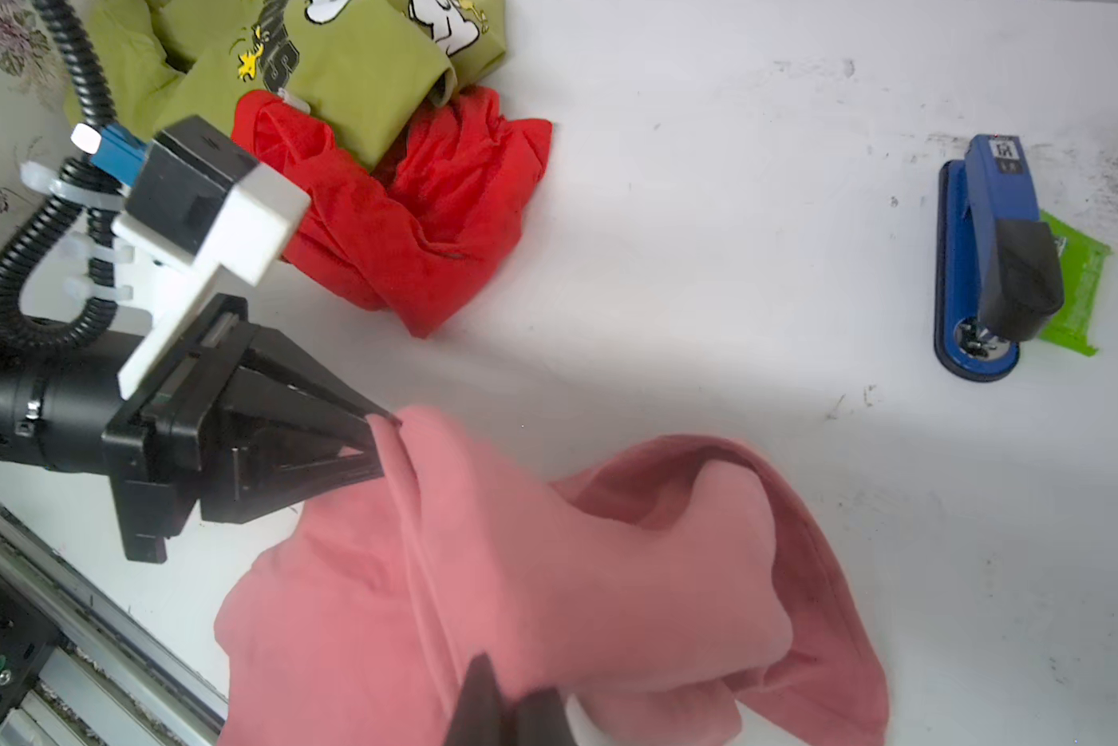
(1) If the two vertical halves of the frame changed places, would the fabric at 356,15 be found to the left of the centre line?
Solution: no
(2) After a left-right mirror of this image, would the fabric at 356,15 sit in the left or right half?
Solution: right
